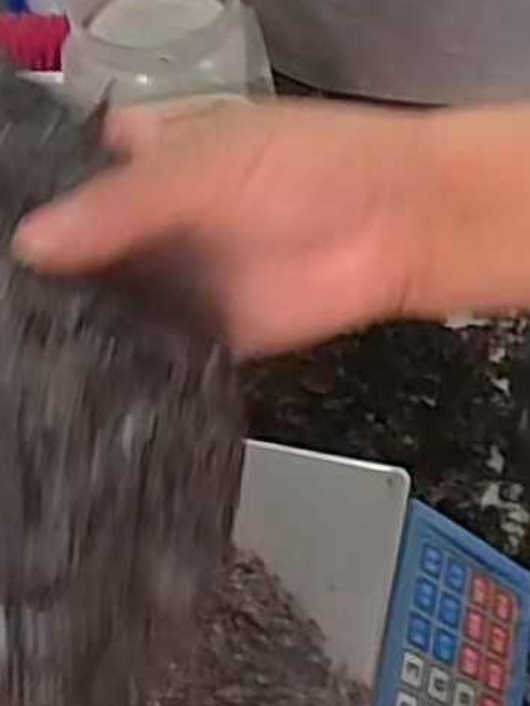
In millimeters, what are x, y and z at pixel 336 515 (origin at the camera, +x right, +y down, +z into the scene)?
(33, 75, 475)

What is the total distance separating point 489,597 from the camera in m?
0.514

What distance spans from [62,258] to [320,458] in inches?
9.99

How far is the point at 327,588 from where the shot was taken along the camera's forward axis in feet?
1.505

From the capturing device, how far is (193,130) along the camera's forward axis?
281 mm

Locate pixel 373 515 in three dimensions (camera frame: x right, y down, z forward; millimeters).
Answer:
(50, 75, 474)

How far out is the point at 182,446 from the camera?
0.263 m

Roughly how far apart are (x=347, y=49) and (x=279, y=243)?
0.545m

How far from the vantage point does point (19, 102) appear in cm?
27.7

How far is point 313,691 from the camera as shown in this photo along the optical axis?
0.414 metres

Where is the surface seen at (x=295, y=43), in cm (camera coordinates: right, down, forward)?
(2.5, -25.3, 82.9)

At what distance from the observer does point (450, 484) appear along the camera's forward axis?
2.215 ft

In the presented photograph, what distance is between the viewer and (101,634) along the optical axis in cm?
22.5

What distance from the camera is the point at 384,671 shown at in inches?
17.82

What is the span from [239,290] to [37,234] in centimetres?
6.2
